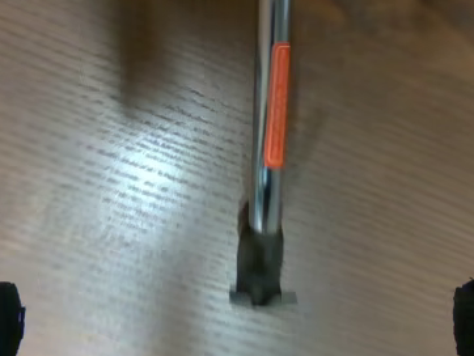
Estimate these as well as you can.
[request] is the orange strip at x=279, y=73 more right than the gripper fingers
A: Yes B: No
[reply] A: Yes
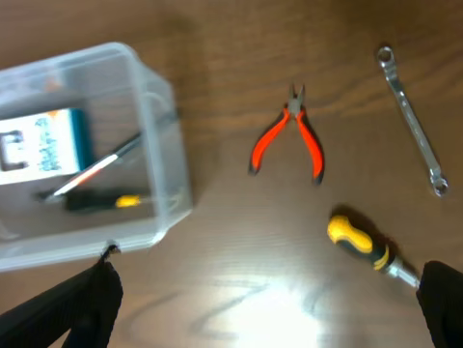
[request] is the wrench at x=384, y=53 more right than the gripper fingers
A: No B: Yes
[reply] B: Yes
